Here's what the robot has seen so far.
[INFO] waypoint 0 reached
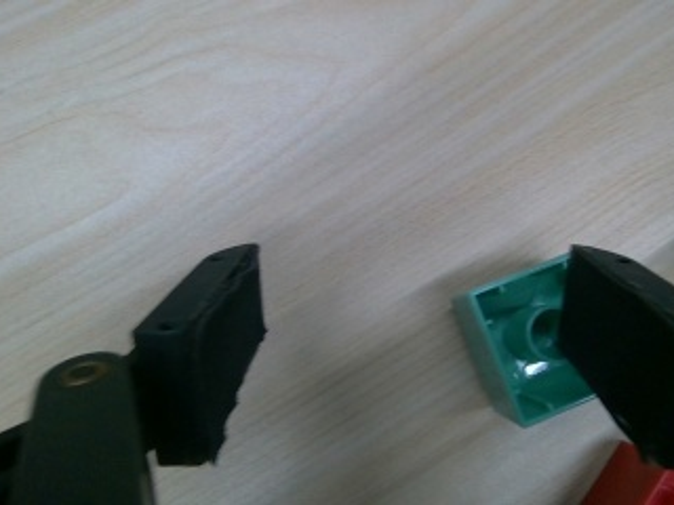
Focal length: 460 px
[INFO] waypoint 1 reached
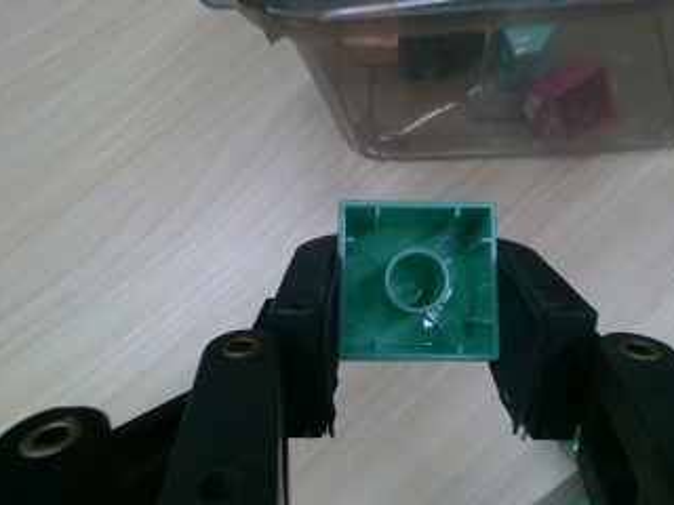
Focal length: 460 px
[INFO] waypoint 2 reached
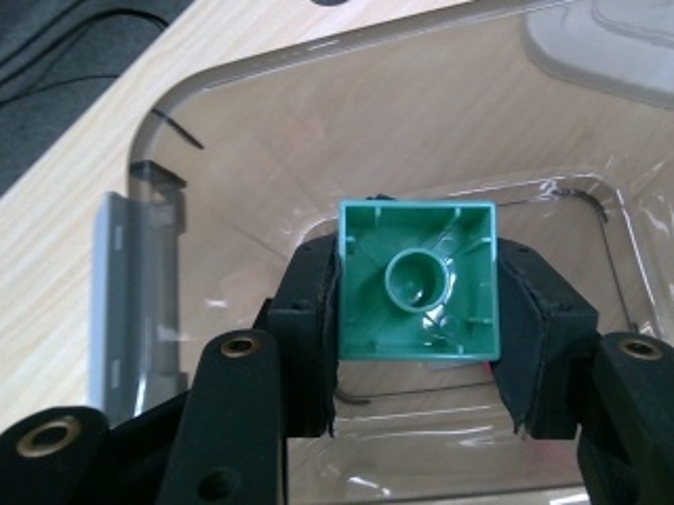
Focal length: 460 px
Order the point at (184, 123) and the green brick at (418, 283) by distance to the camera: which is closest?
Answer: the green brick at (418, 283)
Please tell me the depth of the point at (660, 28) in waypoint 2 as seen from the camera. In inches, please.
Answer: 10.4 inches
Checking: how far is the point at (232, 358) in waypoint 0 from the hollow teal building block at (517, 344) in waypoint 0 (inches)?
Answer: 2.7 inches
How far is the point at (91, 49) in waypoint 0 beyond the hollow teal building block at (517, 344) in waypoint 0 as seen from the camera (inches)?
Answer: 1.1 inches
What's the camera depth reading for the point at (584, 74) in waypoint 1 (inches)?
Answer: 6.3 inches
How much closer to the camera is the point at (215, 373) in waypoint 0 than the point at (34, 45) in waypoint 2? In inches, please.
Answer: 50.5 inches
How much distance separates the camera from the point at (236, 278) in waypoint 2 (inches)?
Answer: 8.7 inches
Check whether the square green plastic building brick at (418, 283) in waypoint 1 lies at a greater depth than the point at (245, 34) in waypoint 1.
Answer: nope
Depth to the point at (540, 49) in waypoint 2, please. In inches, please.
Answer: 11.0 inches
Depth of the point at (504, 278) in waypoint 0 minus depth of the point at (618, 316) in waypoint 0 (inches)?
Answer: 1.2 inches
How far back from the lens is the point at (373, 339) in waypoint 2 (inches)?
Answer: 3.8 inches
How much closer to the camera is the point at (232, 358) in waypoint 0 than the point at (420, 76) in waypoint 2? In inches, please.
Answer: 8.7 inches
